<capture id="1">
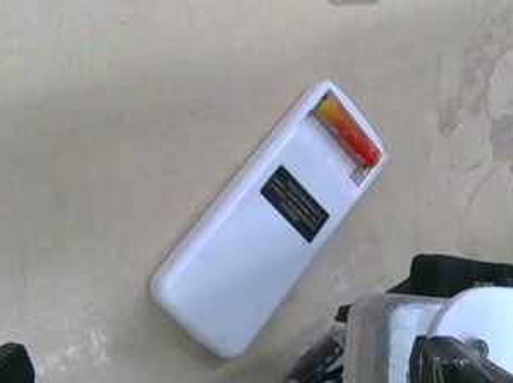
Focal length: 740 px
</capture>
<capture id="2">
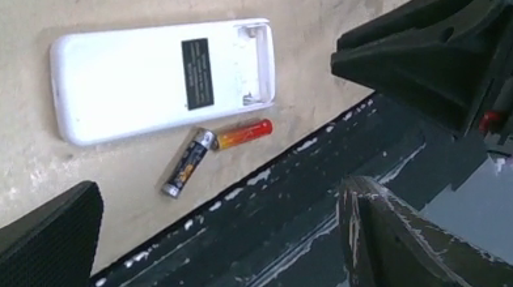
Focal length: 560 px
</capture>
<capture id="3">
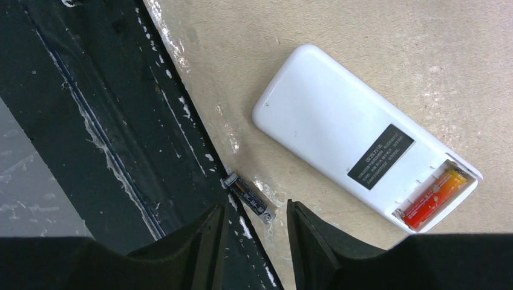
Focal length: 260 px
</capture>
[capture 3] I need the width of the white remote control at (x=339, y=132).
I'd put it at 5.2 centimeters.
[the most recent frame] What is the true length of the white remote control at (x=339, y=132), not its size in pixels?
About 13.0 centimeters.
